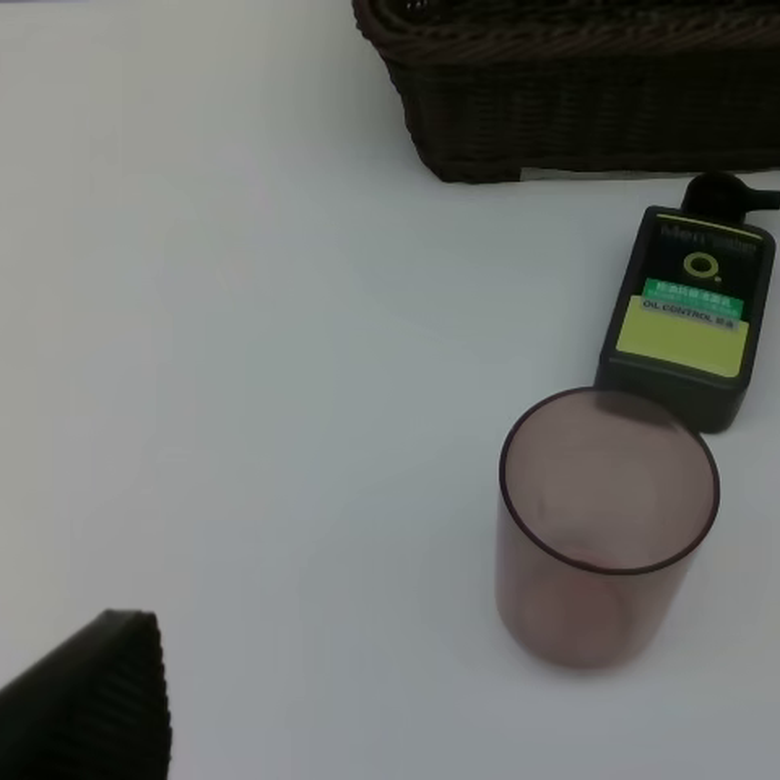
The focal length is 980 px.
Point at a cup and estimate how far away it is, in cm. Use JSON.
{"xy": [610, 528], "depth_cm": 38.1}
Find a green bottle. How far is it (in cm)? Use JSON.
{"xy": [689, 317], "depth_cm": 43.3}
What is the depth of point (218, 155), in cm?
54.6
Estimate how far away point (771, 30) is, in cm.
45.1
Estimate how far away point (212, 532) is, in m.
0.410
